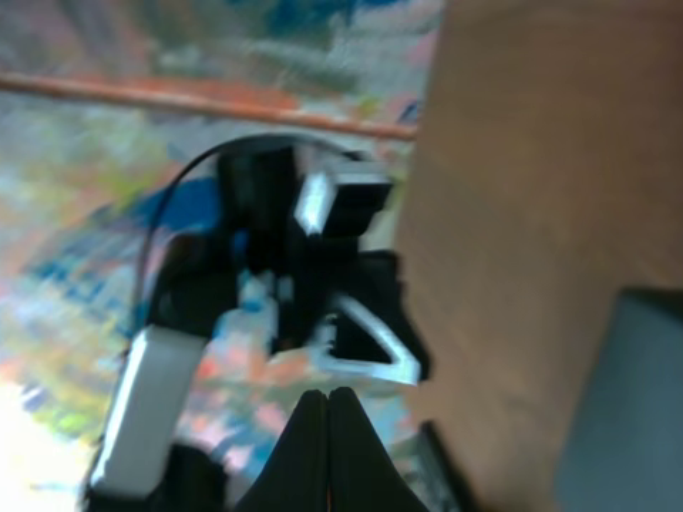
Is the point at (522,384) nearer than 20 cm to the camera or not?
no

Is the point at (174,377) nearer than 20 cm to the camera or not?
no

Is the point at (10,175) nearer than 48 cm to the camera or not?
no

Is the point at (269,225) nearer than 70 cm to the camera or not?
yes

